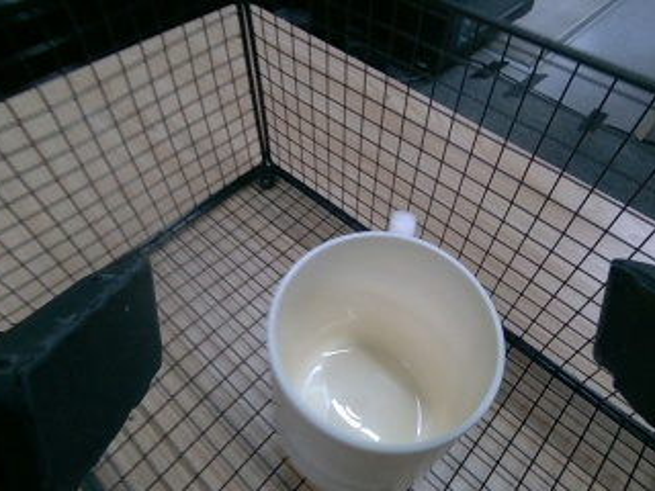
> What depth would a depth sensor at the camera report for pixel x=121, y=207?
The camera is 32.2 cm from pixel x=121, y=207.
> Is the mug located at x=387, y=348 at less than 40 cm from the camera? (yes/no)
Yes.
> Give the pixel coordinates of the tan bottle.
I don't see a tan bottle.
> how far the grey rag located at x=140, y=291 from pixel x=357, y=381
This photo doesn't show any grey rag.
